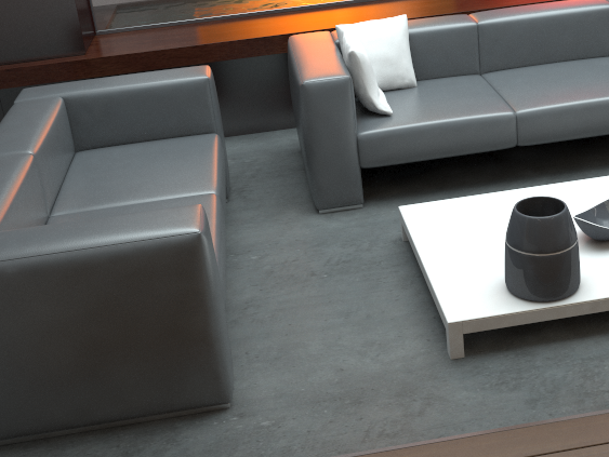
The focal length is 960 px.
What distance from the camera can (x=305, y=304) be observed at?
150 inches

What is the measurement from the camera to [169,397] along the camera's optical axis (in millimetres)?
3175

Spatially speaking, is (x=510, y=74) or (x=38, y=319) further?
(x=510, y=74)

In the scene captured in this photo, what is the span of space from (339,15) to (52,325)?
3.19 meters

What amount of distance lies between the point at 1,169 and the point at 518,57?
8.90 ft

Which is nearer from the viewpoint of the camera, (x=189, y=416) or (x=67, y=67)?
(x=189, y=416)

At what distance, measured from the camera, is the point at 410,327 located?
3.55 m

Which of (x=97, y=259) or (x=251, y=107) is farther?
(x=251, y=107)

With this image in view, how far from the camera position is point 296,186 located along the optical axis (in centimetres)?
490

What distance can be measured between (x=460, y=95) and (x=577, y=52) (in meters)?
0.81

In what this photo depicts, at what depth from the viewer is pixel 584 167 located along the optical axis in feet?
15.3

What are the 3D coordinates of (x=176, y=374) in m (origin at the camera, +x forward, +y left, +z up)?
(3.14, 0.40, -0.46)

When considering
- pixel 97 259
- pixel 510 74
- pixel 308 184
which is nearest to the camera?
pixel 97 259

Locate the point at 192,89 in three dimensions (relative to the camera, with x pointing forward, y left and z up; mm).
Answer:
(4543, 529, 659)

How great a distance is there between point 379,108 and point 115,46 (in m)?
1.83

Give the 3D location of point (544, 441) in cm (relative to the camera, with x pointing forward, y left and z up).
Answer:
(286, -72, -63)

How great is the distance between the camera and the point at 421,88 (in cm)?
486

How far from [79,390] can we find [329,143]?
5.72ft

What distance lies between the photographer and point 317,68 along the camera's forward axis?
4.41 metres

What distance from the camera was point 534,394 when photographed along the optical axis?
3.09 meters

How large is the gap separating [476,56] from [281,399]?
2.47 meters

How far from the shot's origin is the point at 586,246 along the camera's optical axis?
11.9 ft

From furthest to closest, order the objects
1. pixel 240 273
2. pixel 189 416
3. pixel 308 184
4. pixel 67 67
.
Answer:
pixel 67 67, pixel 308 184, pixel 240 273, pixel 189 416
